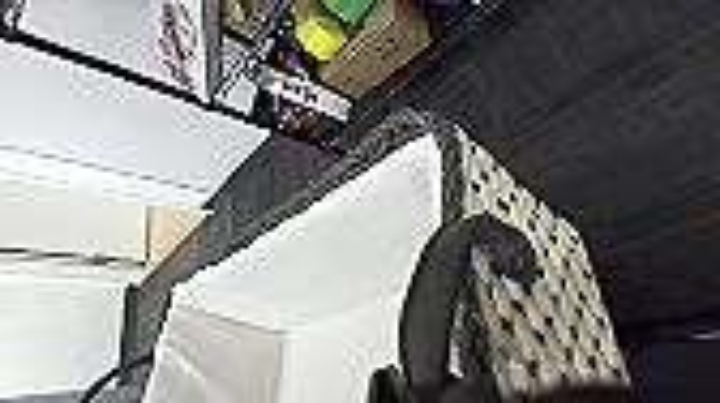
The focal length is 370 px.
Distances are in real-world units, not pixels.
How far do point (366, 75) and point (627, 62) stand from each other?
585 mm

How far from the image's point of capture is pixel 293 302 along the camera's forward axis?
39.7cm

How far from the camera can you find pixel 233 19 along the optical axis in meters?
0.85

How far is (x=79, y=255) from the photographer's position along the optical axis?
2.75 m

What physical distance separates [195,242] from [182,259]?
8.55 inches

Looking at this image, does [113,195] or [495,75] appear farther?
[113,195]

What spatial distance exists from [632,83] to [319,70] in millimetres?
724

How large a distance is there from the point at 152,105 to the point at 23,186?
1.92 m

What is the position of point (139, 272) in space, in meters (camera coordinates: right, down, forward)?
(-1.702, 0.546, 3.018)

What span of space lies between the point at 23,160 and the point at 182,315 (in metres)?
1.70

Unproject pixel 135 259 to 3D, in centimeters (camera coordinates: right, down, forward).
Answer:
(-173.7, 44.2, 301.8)

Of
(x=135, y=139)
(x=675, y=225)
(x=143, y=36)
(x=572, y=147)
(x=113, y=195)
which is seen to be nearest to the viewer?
(x=675, y=225)

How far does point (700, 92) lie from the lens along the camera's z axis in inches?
27.02

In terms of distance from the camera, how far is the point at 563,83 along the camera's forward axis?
2.865ft

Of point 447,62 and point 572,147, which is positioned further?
point 447,62

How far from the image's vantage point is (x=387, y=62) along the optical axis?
3.138 ft

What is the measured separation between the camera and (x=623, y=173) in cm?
75.4

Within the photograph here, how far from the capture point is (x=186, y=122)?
5.099ft

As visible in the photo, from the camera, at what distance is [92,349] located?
273.4cm

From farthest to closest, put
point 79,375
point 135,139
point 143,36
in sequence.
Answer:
point 79,375
point 135,139
point 143,36

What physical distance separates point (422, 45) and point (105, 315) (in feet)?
10.08

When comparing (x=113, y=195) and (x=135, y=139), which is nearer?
(x=135, y=139)

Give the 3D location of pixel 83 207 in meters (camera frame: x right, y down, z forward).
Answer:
(-2.028, 0.024, 2.838)
